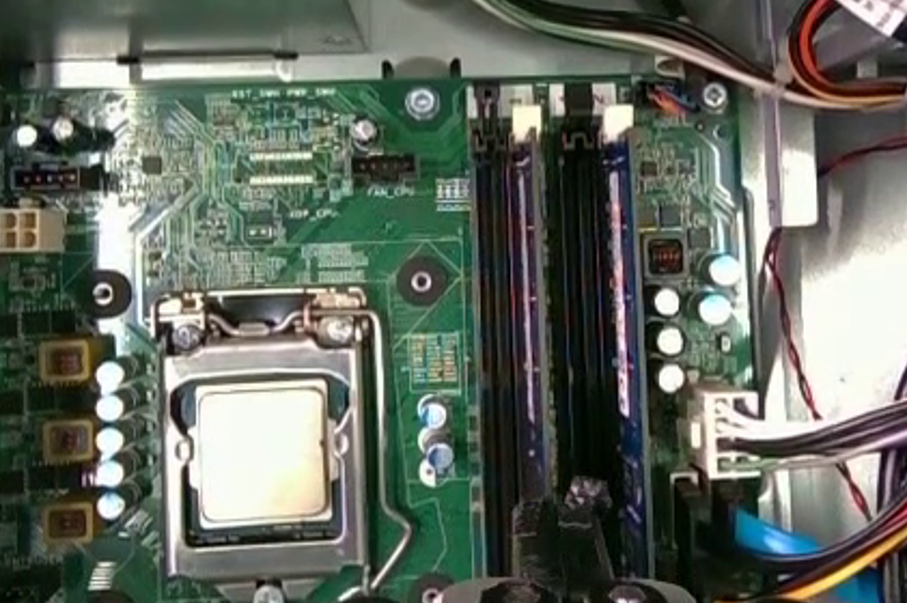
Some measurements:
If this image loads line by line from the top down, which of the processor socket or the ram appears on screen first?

The ram

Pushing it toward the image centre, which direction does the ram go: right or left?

Left

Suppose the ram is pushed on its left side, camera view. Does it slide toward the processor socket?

No

